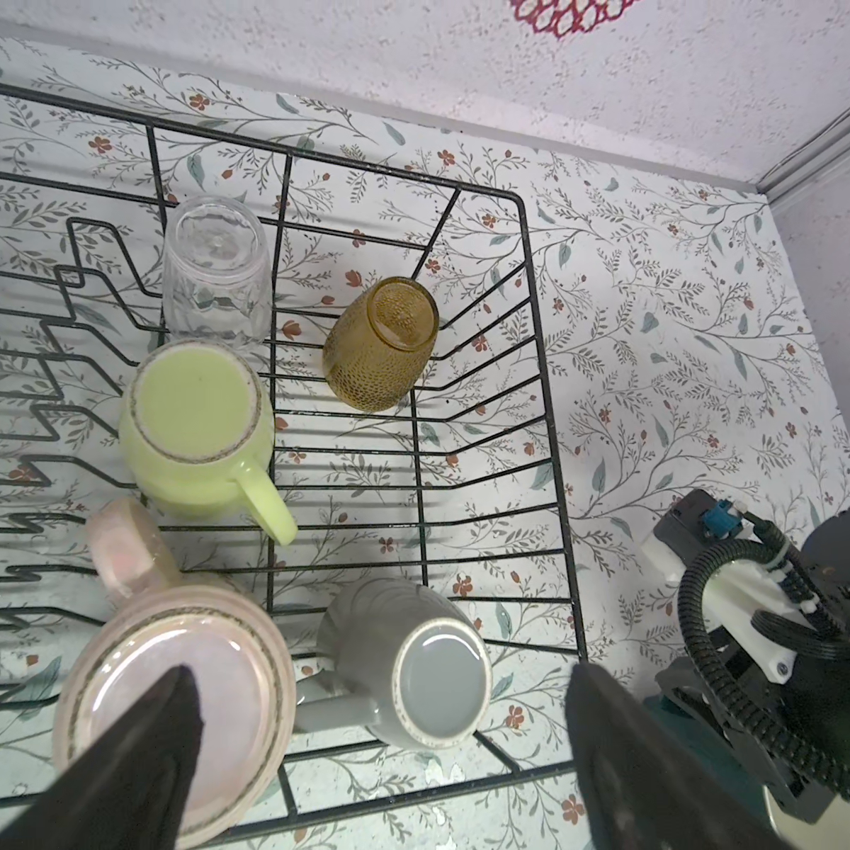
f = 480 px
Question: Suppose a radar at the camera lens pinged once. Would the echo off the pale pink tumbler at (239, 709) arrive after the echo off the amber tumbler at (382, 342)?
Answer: no

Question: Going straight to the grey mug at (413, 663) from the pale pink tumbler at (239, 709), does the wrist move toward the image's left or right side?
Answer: right

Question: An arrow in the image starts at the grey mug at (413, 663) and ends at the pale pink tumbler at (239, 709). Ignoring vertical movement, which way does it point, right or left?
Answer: left

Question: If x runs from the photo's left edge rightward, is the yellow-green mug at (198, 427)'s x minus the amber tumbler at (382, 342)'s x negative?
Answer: yes

